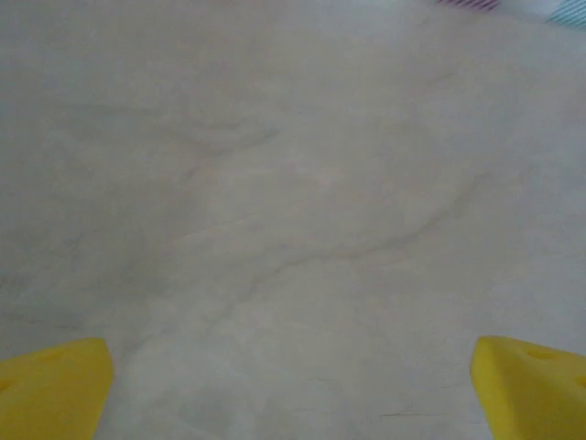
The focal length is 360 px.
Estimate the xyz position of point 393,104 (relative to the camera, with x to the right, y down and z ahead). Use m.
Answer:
(0.103, -0.114, 0.350)

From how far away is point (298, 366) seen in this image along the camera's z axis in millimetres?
222

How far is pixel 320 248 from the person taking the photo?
26.2 centimetres

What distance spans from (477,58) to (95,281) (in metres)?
0.454

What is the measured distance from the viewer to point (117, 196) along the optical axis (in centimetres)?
24.9

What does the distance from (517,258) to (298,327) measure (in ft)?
0.645

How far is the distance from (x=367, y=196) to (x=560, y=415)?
0.770 ft

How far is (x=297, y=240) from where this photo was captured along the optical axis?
261mm

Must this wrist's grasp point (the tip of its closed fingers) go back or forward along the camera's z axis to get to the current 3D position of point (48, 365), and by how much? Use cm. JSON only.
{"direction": "back", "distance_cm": 1.9}

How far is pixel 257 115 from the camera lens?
0.308 metres

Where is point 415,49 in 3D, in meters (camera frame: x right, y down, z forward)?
(0.143, -0.193, 0.400)

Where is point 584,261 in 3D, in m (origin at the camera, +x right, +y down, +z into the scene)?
(0.256, 0.035, 0.307)

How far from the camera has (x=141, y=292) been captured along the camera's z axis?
22.3 cm

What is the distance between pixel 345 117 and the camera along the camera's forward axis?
328mm

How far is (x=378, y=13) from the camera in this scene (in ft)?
1.370

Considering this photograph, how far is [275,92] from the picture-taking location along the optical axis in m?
0.326

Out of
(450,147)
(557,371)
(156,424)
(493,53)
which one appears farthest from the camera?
(493,53)

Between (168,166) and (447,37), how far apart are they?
36.5 centimetres

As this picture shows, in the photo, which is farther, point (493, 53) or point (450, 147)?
point (493, 53)

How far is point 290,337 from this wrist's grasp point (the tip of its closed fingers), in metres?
0.142

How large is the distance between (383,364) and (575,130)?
1.167 feet

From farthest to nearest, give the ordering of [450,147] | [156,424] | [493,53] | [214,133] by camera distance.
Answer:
[493,53], [450,147], [214,133], [156,424]

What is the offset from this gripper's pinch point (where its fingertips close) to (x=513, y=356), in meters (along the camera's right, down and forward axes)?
(0.048, -0.006, -0.016)

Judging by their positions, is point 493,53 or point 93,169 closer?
point 93,169

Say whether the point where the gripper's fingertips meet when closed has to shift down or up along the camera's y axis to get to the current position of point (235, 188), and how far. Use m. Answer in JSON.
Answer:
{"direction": "up", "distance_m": 0.060}

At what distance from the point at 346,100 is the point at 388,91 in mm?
51

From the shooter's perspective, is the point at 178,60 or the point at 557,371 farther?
the point at 178,60
